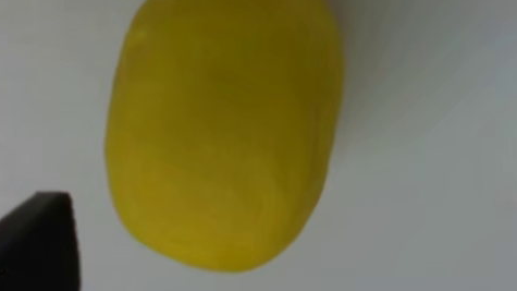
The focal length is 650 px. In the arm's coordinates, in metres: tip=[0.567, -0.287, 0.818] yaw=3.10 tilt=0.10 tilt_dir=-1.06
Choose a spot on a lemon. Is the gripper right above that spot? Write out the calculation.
Lemon: pixel (223, 110)
Spot straight below the gripper: (311, 147)
Gap right in the image ≈ -0.020 m
Gap up in the image ≈ 0.009 m
Image right, in the arm's axes = (cos(yaw), sin(yaw)) = (cos(3.10), sin(3.10)) = (-0.999, 0.042)
Image up, in the arm's axes = (-sin(yaw), cos(yaw)) = (-0.042, -0.999)
Move = gap right × image right + gap up × image up = -0.020 × (-0.999, 0.042) + 0.009 × (-0.042, -0.999) = (0.020, -0.010) m
Target = tip + move = (0.567, -0.287) + (0.020, -0.010) = (0.587, -0.297) m
Distance to move = √(0.020² + (-0.010)²) = 0.022 m
Lined up (within 0.02 m)? 0.022 ≥ 0.02, so no
